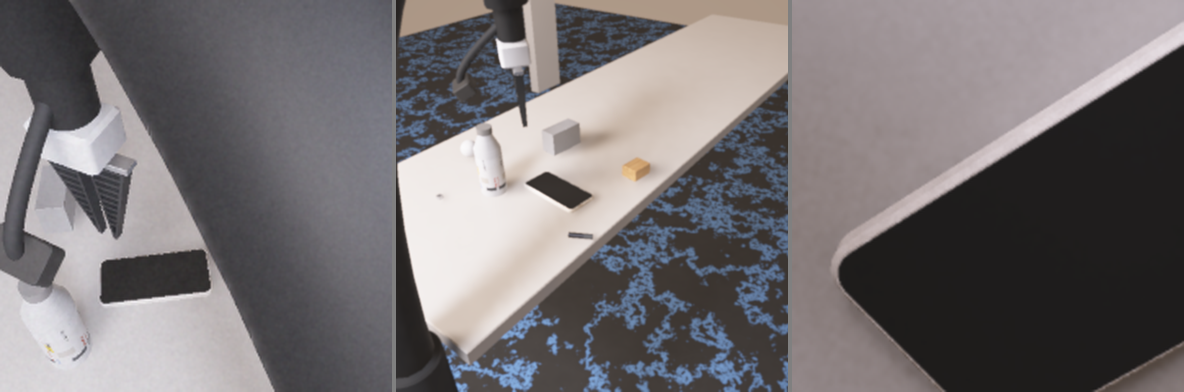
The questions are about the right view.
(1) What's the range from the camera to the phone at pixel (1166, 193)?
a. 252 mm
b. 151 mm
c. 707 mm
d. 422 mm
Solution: a.
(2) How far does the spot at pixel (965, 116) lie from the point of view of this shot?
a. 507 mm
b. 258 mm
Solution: b.
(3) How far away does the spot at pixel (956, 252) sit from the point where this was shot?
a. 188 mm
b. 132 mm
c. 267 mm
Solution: c.
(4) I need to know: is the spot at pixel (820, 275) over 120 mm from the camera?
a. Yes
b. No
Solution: a.
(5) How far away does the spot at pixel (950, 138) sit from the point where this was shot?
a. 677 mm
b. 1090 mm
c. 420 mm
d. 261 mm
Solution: d.
